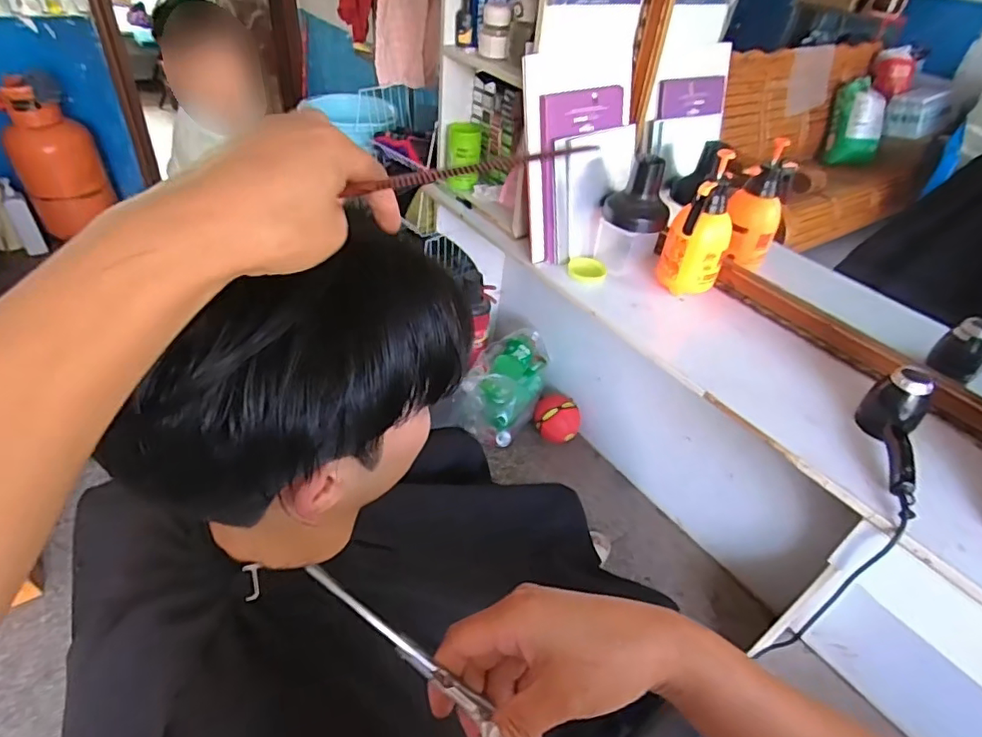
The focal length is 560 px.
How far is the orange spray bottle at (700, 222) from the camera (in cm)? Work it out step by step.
Edges: (730, 147), (676, 296)
Physical span ≈ 34.6 cm
Span in pixels = sqrt((730 - 676)^2 + (296 - 147)^2) = 158 px
Distance from the camera = focal length * physical span / span in pixels = 560 * 34.6 / 158 = 122.6 cm
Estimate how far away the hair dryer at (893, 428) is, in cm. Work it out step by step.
Edges: (916, 367), (891, 493)
Physical span ≈ 21.0 cm
Span in pixels = sqrt((916 - 891)^2 + (493 - 367)^2) = 128 px
Distance from the camera = focal length * physical span / span in pixels = 560 * 21.0 / 128 = 91.9 cm
